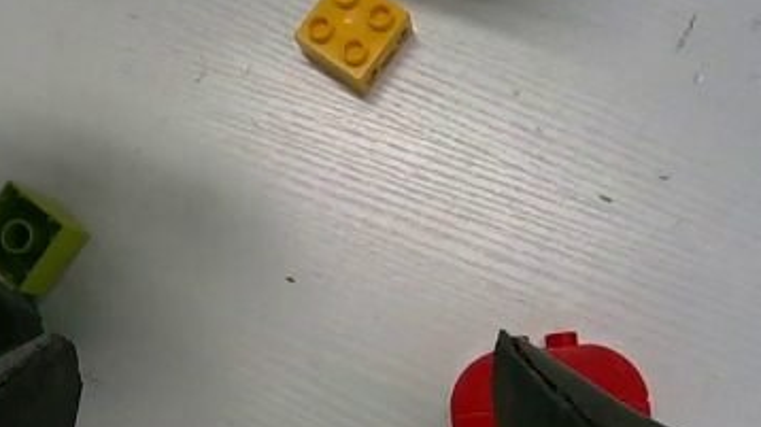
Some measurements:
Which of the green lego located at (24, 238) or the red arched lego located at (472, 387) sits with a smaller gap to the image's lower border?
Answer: the red arched lego
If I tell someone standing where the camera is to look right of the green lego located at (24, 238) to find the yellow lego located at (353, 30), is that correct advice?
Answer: yes
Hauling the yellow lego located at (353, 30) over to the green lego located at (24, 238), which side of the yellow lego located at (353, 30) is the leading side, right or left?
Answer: left
